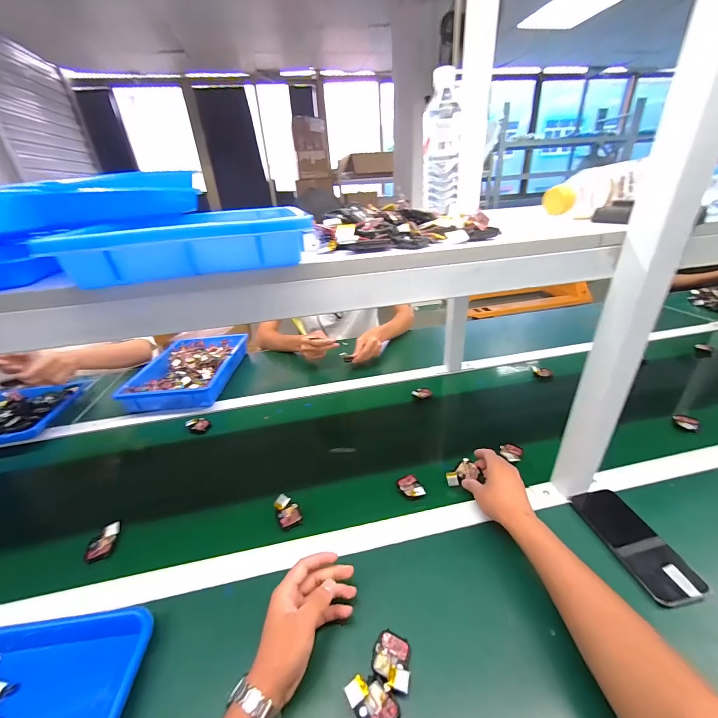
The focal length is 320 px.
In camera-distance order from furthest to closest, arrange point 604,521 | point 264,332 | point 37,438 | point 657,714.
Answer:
point 264,332, point 37,438, point 604,521, point 657,714

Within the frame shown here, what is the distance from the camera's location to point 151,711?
1.137 feet

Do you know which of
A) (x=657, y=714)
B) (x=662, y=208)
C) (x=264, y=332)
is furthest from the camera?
(x=264, y=332)

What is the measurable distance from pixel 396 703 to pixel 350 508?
24.5 centimetres

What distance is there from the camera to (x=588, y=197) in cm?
50.3

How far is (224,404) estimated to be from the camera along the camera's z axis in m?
0.84

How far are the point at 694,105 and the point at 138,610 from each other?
31.06 inches

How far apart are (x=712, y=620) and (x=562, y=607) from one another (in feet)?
0.60

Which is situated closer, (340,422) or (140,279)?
(140,279)

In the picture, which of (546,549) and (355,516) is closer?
(546,549)

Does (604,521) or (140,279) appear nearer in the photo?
(140,279)

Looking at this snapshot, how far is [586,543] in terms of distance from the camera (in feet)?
1.54

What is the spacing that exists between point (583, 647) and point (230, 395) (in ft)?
2.72

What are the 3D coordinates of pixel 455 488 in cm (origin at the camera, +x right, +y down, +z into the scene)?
(16.7, 22.4, 55.5)

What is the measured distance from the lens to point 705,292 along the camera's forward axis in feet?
3.77

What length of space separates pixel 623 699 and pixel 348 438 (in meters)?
0.93

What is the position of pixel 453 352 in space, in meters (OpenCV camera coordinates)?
(0.255, -0.019, 0.870)

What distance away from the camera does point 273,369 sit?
101.1 cm

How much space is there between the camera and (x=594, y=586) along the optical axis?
1.131ft

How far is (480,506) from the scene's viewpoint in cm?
48.5

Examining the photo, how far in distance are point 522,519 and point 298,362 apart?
772mm

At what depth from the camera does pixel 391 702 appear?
1.083ft

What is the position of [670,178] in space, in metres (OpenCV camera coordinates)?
(0.312, -0.181, 0.322)
